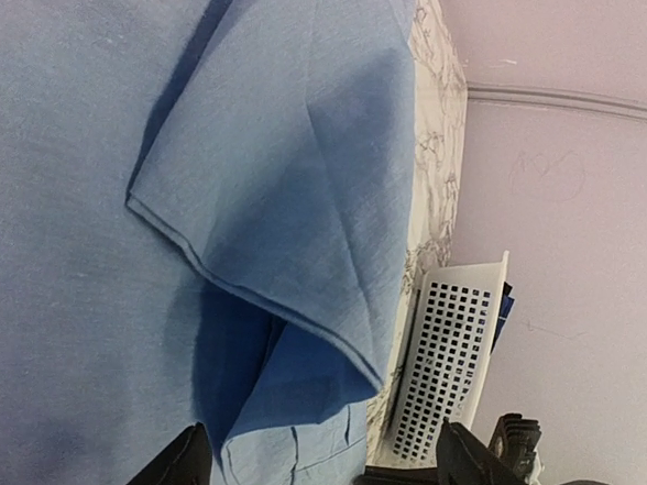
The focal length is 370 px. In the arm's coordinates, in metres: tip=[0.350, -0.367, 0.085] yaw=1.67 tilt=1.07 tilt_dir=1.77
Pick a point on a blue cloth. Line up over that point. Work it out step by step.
Blue cloth: pixel (183, 322)
Spot straight below the gripper: (161, 369)
Gap right in the picture: about 0.014 m
Gap up in the picture: about 0.014 m
Picture right, in the arm's axes = (cos(yaw), sin(yaw)) = (cos(1.67), sin(1.67)) = (-0.099, 0.995)
Picture up, in the arm's axes = (-sin(yaw), cos(yaw)) = (-0.995, -0.099)
Move = gap right * picture right + gap up * picture up = 0.014 * (-0.099, 0.995) + 0.014 * (-0.995, -0.099) = (-0.015, 0.013) m
Goal = tip + move = (0.350, -0.367) + (-0.015, 0.013) = (0.335, -0.354) m
Distance to move = sqrt((-0.015)^2 + 0.013^2) = 0.01985 m
Already lined up (within 0.02 m)? 0.01985 < 0.02, so yes
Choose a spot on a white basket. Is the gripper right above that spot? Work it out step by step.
White basket: pixel (453, 323)
Spot straight below the gripper: (161, 369)
Gap right in the picture: about 0.329 m
Gap up in the picture: about -0.138 m, after correcting for the viewing angle (in raw pixels, the point is above the landing spot)
Picture right, in the arm's axes = (cos(yaw), sin(yaw)) = (cos(1.67), sin(1.67)) = (-0.099, 0.995)
Picture up, in the arm's axes = (-sin(yaw), cos(yaw)) = (-0.995, -0.099)
Move = gap right * picture right + gap up * picture up = 0.329 * (-0.099, 0.995) + (-0.138) * (-0.995, -0.099) = (0.105, 0.341) m
Goal = tip + move = (0.350, -0.367) + (0.105, 0.341) = (0.455, -0.026) m
Distance to move = sqrt(0.105^2 + 0.341^2) = 0.357 m
Lined up (within 0.02 m)? 0.357 >= 0.02, so no
